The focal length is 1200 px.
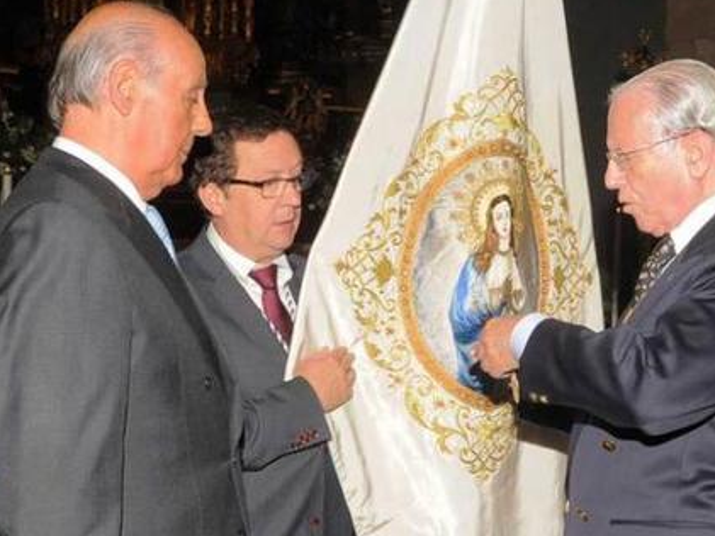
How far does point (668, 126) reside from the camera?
83.6 inches

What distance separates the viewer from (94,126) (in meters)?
1.89

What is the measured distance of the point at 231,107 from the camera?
263 cm

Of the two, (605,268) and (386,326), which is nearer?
(386,326)

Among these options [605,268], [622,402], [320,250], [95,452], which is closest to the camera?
[95,452]

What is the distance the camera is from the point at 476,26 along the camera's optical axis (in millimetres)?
2552

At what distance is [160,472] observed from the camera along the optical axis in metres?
1.80

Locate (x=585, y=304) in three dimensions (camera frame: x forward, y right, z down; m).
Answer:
(2.72, 0.52, 0.08)

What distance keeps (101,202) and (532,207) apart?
113 cm

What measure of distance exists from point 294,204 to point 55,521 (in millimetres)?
1084

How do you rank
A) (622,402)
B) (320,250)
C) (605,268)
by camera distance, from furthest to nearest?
(605,268) > (320,250) > (622,402)

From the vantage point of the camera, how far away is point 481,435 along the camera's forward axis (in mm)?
2589

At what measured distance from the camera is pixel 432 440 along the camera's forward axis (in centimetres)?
254

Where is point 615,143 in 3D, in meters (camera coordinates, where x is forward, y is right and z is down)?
(2.19, 0.47, -0.23)

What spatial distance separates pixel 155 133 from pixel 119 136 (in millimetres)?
55

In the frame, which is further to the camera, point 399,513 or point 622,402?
point 399,513

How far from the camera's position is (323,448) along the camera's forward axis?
252 cm

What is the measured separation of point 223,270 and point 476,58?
2.29 feet

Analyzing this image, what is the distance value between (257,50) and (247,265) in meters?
7.63

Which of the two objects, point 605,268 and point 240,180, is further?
point 605,268

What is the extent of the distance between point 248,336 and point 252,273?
16 cm

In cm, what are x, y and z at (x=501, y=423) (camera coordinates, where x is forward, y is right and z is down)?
(263, 32, 34)

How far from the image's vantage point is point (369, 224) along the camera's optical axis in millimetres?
2507
